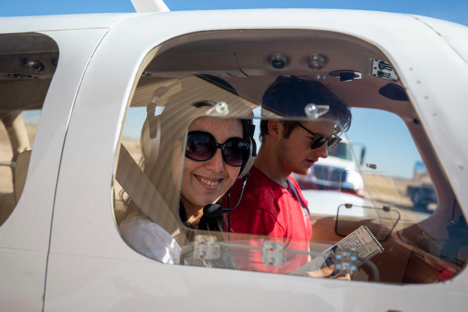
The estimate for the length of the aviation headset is 21.5 cm.
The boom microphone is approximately 3.3 cm in width.
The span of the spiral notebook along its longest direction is 19.8 cm.
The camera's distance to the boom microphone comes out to 106.7 cm.
